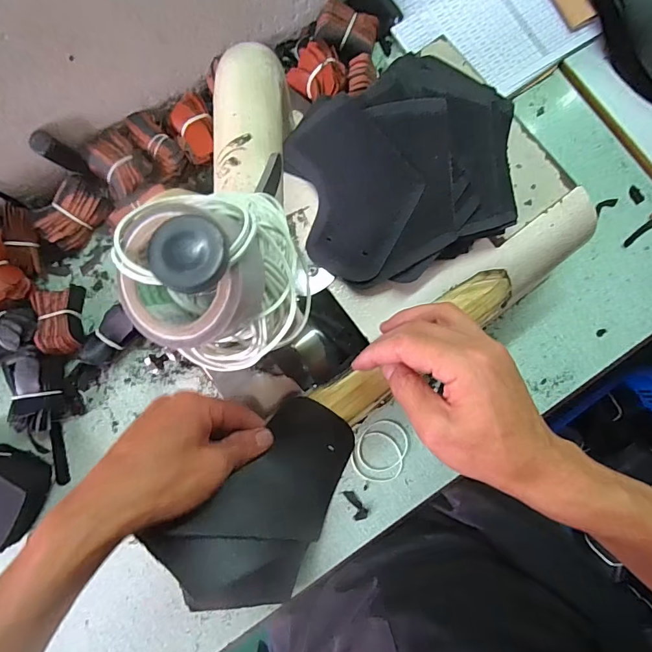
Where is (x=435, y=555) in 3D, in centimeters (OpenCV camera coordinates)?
(11.2, 23.6, 42.7)

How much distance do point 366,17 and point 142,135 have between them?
0.299m

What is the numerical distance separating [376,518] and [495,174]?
0.360 m

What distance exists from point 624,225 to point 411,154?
329mm

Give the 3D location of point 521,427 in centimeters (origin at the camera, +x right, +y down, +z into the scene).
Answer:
(11.0, 5.7, 23.4)

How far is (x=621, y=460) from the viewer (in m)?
0.944

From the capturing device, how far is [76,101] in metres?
0.431

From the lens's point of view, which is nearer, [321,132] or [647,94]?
[321,132]

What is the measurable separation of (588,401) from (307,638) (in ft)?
2.723

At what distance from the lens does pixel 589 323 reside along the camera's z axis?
1.552 ft

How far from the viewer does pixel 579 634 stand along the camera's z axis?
35.3 centimetres

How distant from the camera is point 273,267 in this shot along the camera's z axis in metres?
0.159

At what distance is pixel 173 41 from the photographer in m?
0.437

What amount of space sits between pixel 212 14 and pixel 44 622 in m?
0.528

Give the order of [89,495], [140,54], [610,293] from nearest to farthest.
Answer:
[89,495]
[140,54]
[610,293]

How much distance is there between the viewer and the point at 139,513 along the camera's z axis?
0.745ft

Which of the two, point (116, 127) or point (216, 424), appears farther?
point (116, 127)

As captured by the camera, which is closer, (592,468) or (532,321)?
(592,468)

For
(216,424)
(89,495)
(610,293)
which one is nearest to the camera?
(89,495)

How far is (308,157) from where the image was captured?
34.6 cm

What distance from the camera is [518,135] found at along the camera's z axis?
1.163 feet

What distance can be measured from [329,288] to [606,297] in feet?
1.146

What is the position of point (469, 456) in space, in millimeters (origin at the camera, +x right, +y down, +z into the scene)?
(83, 75, 239)
